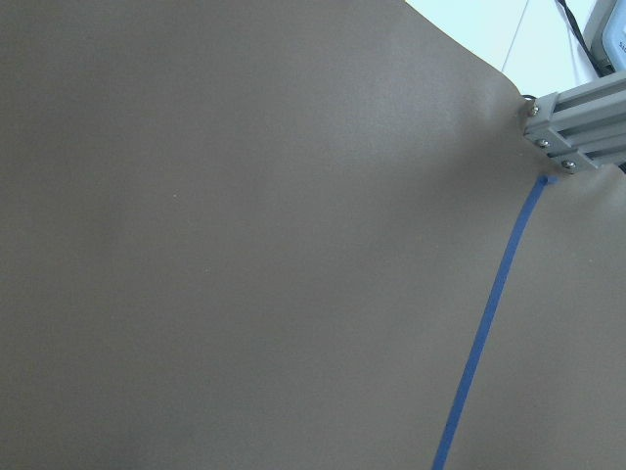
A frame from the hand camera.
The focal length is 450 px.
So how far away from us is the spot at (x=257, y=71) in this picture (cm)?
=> 27.4 cm.
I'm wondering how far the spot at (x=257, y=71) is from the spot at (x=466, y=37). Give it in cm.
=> 30.0 cm.
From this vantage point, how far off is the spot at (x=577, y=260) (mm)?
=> 374 mm.
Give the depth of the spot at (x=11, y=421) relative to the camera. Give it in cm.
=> 21.8 cm.
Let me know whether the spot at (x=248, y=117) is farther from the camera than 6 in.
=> Yes.
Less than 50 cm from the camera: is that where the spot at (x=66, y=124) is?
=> Yes.
